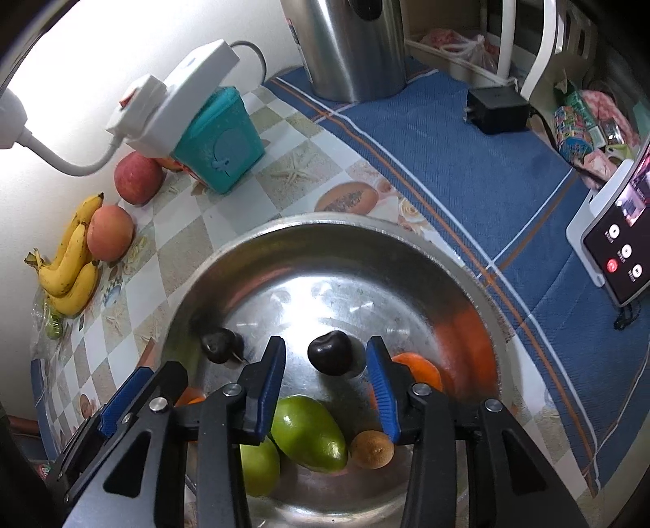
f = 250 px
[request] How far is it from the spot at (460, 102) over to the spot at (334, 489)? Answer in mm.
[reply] Around 382 millimetres.
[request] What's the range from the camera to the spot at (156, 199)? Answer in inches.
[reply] Around 10.2 inches.
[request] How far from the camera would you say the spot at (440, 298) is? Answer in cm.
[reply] Around 13.0 centimetres.
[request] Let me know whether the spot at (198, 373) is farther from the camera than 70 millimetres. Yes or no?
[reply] Yes.
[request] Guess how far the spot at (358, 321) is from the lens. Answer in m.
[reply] Around 0.156 metres.
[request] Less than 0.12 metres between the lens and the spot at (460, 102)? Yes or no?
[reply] No.
